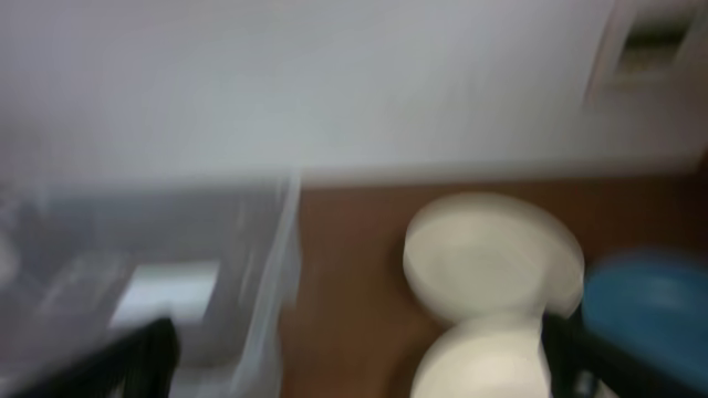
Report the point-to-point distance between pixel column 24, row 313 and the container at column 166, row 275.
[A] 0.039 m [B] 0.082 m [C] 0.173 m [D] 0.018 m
C
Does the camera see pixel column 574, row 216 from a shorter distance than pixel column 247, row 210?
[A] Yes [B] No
B
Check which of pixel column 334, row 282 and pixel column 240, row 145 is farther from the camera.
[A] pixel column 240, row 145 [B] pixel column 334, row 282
A
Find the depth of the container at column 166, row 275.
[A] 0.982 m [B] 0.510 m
B
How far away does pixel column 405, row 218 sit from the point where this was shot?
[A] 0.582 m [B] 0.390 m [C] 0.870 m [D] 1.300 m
A
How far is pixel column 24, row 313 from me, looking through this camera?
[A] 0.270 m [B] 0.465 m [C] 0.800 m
B
